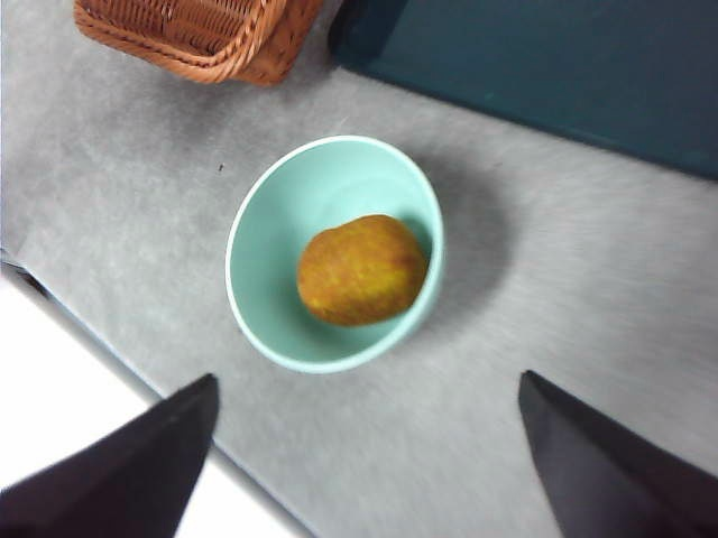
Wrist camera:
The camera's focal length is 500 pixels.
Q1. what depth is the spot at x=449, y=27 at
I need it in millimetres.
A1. 315mm

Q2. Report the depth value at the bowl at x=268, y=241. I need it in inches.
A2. 11.8in

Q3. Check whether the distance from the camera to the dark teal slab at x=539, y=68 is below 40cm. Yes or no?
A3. yes

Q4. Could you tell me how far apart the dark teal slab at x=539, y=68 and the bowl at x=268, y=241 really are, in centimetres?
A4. 18.2cm

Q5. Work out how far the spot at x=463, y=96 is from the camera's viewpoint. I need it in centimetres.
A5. 29.7cm

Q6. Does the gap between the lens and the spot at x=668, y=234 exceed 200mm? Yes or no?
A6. yes

